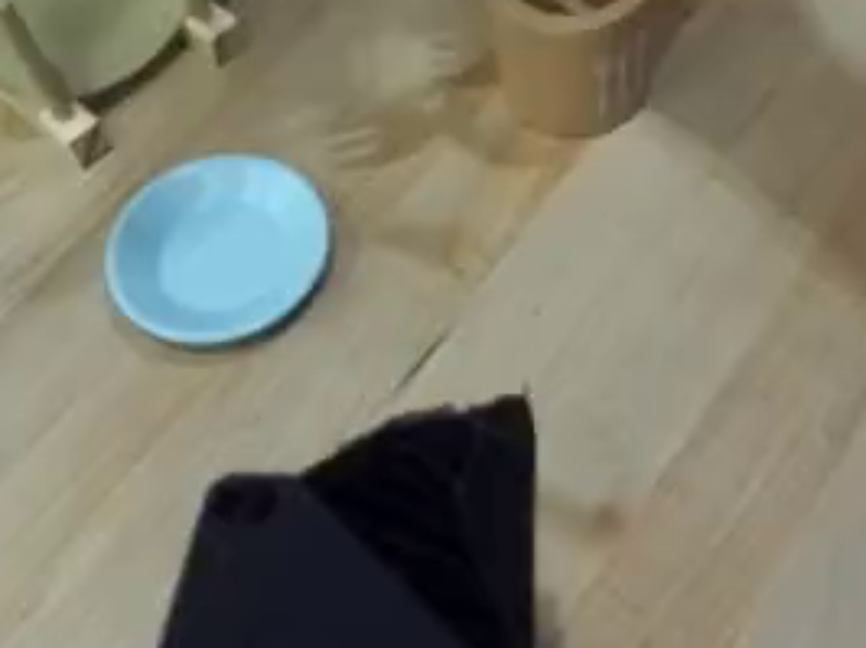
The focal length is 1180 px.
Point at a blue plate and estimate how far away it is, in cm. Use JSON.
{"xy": [216, 245], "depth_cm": 43.0}
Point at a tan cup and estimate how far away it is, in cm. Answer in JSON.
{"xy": [571, 56], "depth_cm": 42.3}
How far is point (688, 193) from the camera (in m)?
0.44
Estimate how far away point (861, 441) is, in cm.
38.7
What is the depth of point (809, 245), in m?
0.42
